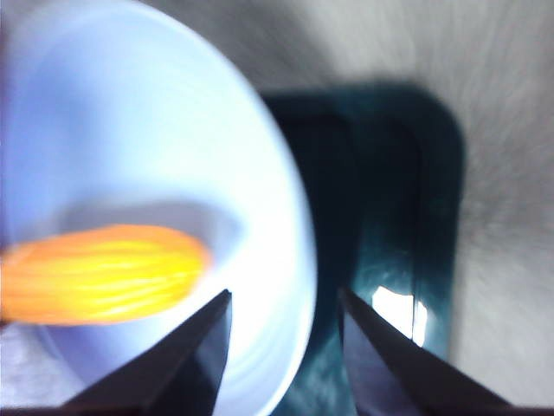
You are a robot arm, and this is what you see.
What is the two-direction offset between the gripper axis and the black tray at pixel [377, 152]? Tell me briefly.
Go 3.4 cm right and 3.9 cm up.
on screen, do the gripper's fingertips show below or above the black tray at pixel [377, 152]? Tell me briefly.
In the camera image, the gripper's fingertips are below the black tray at pixel [377, 152].
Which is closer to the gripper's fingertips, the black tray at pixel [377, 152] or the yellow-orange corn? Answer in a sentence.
The fingertips lie closer to one of the black tray and the yellow-orange corn: the black tray.
